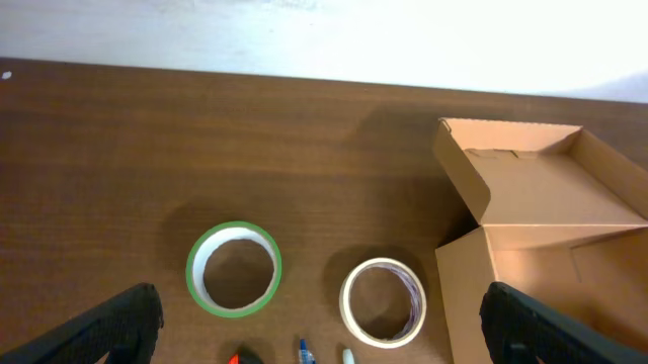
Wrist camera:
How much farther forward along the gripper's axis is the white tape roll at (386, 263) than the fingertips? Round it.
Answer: 22 cm or so.
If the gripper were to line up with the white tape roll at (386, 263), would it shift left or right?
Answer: That's right.
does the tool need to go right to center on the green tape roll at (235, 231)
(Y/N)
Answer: N
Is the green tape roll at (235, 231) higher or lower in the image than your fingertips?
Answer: The green tape roll at (235, 231) is higher in the image.
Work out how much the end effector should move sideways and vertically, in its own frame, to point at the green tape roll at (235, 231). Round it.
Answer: Move 9 cm left and 12 cm down.
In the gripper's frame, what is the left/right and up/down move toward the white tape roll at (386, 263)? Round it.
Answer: You'd move 7 cm right and 17 cm down.
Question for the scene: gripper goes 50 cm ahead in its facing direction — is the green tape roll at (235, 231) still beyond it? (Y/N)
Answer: N
